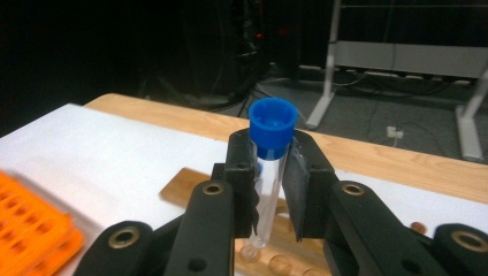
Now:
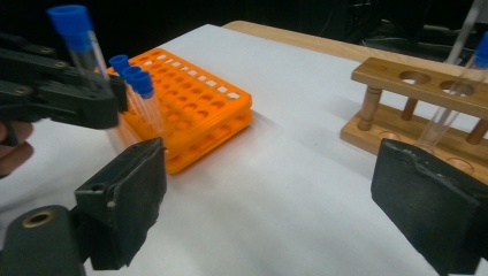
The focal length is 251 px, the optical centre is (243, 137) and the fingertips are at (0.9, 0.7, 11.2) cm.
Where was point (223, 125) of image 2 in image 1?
[39, 264]
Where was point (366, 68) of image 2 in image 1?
[174, 185]
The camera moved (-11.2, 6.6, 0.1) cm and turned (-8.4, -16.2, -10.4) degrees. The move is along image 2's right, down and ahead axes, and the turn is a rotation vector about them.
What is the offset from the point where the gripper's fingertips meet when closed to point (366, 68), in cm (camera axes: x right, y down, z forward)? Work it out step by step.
In image 1: (174, 185)
Lens distortion: small
Without the rotation = (174, 185) rotated by (8.4, 16.2, 10.4) degrees = (243, 140)
Parallax in x = 243 - 366 = -123 px
Pixels from centre = 243 - 243 = 0 px
Depth = (focal length * move right - pixels from centre * move ahead) / parallax = (251 * (-11.2) - 0 * 0.1) / (-123) = (-2811.2 - 0) / (-123) = -2811.2 / (-123) = 22.9 cm
Right of the camera = (x - centre x) * depth / focal length = (366 - 243) * 22.9 / 251 = 11.2 cm
Down from the camera = (y - centre y) * depth / focal length = (68 - 137) * 22.9 / 251 = -6.3 cm
Offset = (right, down, depth) - fingertips = (11.2, -6.3, 22.9) - (0.9, 0.7, 11.2) = (10.3, -7.0, 11.7) cm
Between the fingers? no
